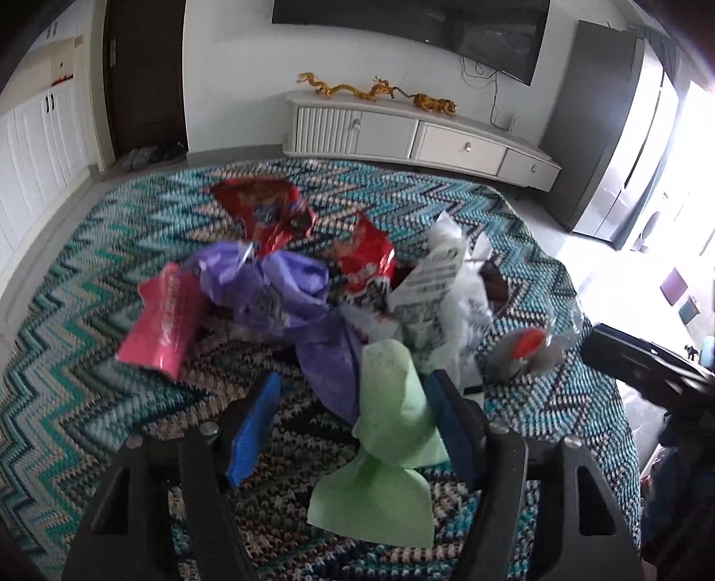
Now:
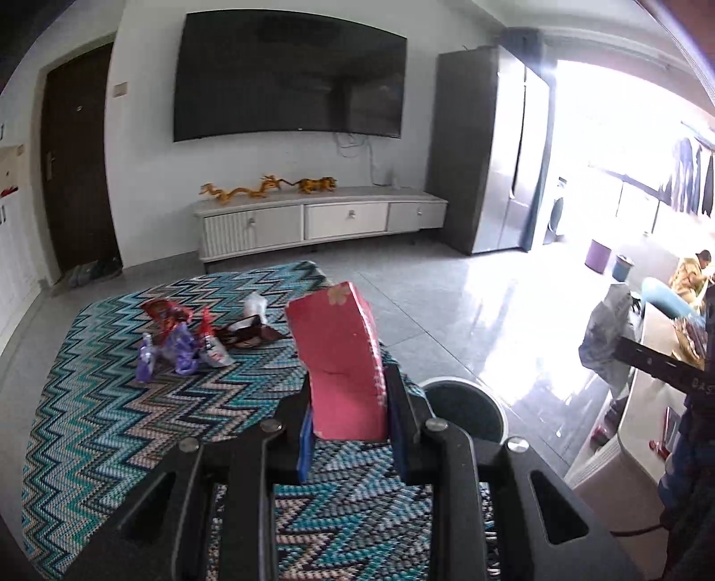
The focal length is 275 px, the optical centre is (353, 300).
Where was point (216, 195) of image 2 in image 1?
[316, 87]
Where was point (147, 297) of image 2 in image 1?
[221, 177]
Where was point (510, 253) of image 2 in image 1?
[602, 244]
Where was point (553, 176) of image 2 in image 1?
[660, 189]
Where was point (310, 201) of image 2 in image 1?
[427, 118]
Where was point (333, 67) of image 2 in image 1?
out of view
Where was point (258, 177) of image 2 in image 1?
[370, 78]
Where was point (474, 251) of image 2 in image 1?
[574, 230]
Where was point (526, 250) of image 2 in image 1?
[616, 249]
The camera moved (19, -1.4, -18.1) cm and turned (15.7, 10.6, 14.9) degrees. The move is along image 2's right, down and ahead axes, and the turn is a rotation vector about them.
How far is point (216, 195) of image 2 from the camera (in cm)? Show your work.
In image 1: (316, 87)
Lens distortion: too large to triangulate
Depth by eye ≈ 141.8 cm
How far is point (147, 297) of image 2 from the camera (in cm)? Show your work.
In image 1: (221, 177)
Lens distortion: too large to triangulate
Depth by eye ≈ 44.0 cm
